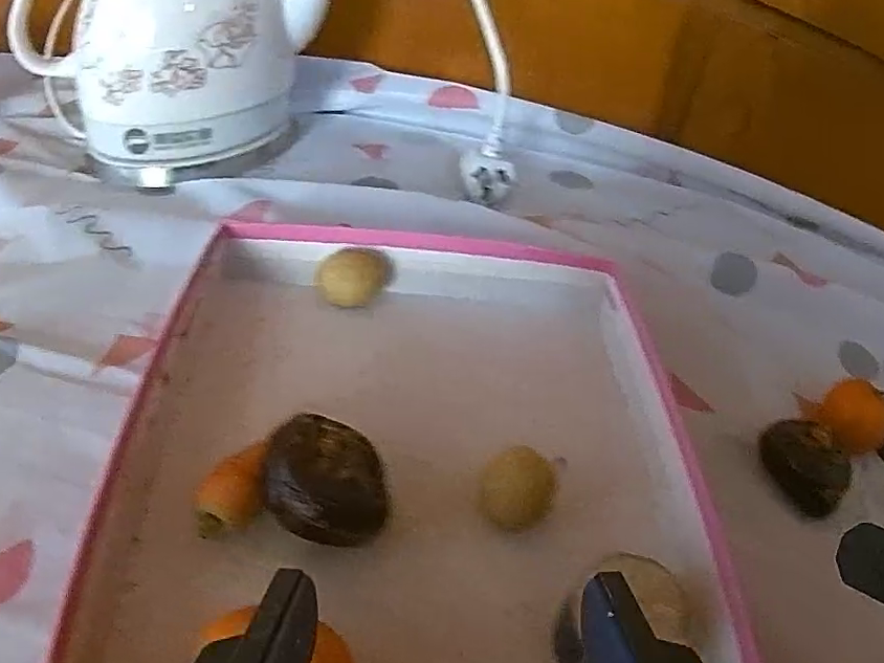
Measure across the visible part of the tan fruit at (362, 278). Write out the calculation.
Actual size ≈ 3.5 cm
Opposite edges: (314, 278), (392, 278)
Apparent size = 392 − 314 = 78 px
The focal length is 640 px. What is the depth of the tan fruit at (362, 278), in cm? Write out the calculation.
Distance = focal length × actual size ÷ apparent size = 640 × 3.5 ÷ 78 = 28.7 cm
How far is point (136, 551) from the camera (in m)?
0.185
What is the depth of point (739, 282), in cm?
35.2
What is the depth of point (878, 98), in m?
0.388
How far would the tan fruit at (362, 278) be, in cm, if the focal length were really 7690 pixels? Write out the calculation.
Distance = focal length × actual size ÷ apparent size = 7690 × 3.5 ÷ 78 = 345.1 cm
